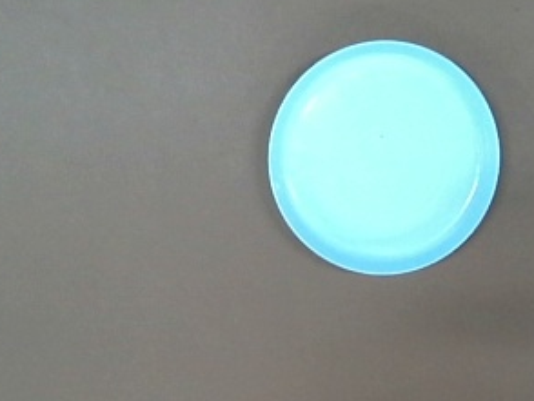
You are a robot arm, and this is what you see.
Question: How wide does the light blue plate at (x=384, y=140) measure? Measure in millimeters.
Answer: Looks like 183 mm.

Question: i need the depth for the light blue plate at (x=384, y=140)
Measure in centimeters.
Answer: About 56.7 cm.

